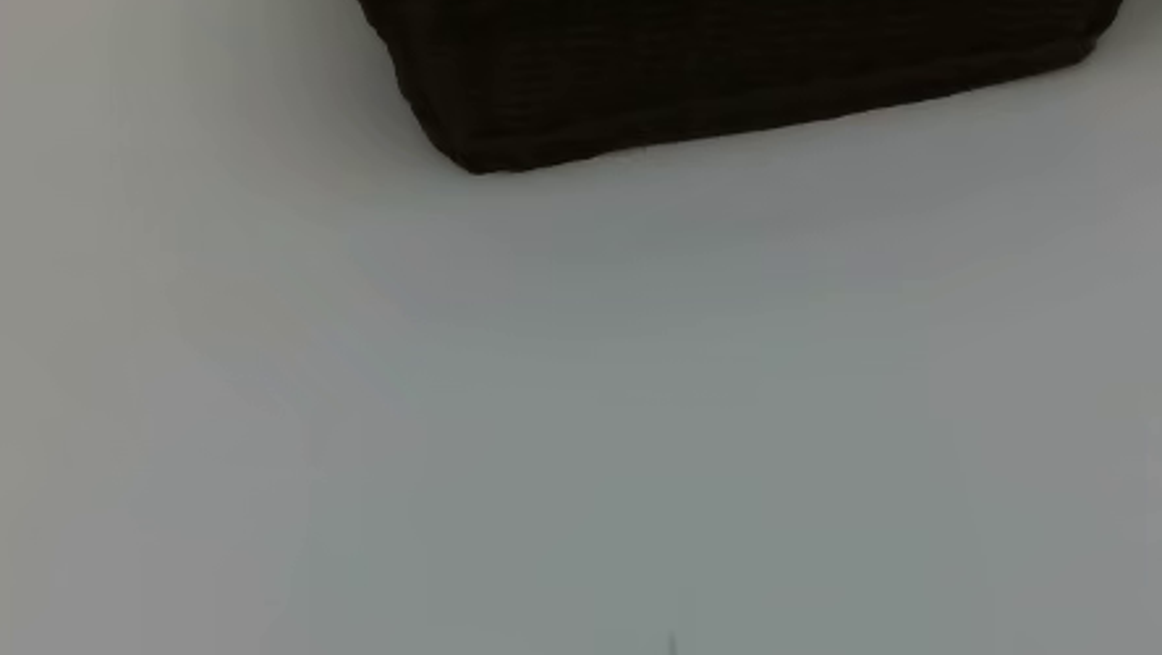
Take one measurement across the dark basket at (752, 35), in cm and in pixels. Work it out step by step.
Physical size ≈ 24.8 cm
Edges: (386, 45), (1095, 45)
Size in pixels = 1095 − 386 = 709 px
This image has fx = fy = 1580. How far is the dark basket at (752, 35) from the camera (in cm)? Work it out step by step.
Depth = focal length × physical size ÷ size in pixels = 1580 × 24.8 ÷ 709 = 55.3 cm
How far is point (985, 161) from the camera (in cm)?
54.9
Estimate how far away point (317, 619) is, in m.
0.447
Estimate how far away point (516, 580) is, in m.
0.453
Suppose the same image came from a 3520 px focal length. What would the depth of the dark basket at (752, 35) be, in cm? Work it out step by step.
Depth = focal length × physical size ÷ size in pixels = 3520 × 24.8 ÷ 709 = 123.1 cm
